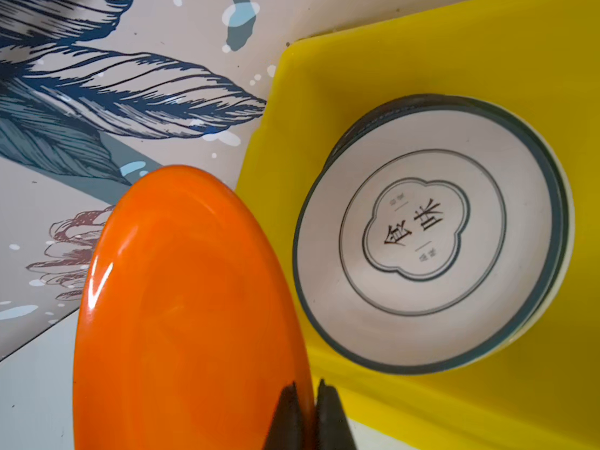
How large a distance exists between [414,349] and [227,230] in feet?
0.462

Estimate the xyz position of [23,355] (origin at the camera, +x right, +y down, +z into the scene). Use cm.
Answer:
(-43.2, 18.9, 59.3)

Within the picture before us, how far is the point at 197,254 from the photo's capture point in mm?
136

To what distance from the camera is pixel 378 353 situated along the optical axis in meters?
0.216

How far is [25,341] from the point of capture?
0.628 m

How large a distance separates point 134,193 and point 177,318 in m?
0.052

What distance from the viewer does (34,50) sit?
0.272 m

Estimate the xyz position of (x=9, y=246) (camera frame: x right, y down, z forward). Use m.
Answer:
(-0.344, 0.022, 0.440)

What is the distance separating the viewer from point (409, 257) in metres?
0.240

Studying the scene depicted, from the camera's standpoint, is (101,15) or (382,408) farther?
(101,15)

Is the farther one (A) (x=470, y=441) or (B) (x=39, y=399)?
(B) (x=39, y=399)

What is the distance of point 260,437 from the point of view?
4.60 inches

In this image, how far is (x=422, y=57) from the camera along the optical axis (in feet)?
0.858

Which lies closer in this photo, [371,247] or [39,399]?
[371,247]

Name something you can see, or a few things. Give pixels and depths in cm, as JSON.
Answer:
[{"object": "dark-rimmed plate", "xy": [431, 237], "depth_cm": 23.6}]

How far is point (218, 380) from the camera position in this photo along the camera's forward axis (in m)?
0.129

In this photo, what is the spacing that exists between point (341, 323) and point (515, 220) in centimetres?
11.8

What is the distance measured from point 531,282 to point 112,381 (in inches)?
8.18
